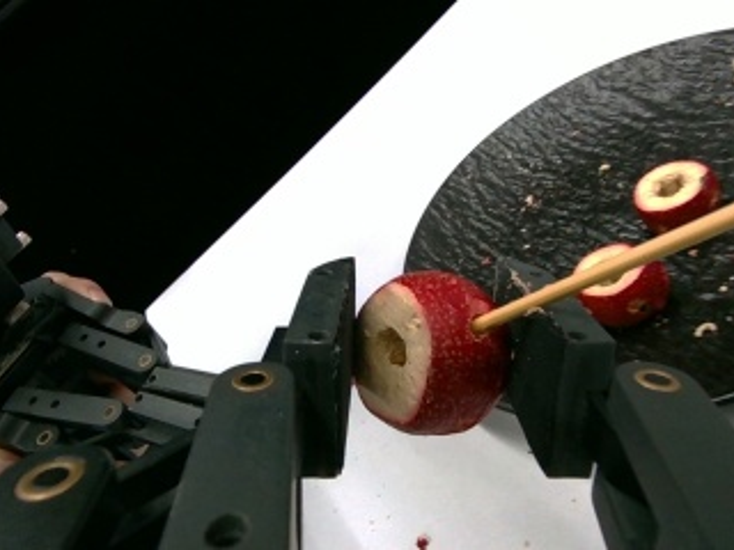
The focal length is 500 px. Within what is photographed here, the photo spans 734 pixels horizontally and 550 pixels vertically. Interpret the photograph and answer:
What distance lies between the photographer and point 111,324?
0.659ft

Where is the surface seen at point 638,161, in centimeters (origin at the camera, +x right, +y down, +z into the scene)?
(12.6, -5.3, 22.4)

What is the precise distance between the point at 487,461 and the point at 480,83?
323mm

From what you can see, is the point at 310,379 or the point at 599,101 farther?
the point at 599,101

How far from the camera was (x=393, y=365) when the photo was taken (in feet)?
0.292

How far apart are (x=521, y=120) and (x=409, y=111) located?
0.200m

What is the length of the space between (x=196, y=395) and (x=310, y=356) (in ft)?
0.416

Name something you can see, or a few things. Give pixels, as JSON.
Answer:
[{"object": "skewer", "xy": [682, 234]}]

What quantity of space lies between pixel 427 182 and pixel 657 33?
0.556 ft

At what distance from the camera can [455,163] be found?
35.1 centimetres

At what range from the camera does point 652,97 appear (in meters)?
0.237

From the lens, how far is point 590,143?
9.84 inches

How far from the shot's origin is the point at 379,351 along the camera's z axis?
9.2 centimetres

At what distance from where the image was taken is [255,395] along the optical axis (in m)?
0.065

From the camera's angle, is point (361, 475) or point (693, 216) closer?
point (693, 216)

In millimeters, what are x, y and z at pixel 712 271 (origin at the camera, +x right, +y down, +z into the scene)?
(120, -1, 167)

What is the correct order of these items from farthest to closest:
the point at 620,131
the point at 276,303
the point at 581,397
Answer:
the point at 276,303, the point at 620,131, the point at 581,397

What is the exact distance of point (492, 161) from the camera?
0.284m
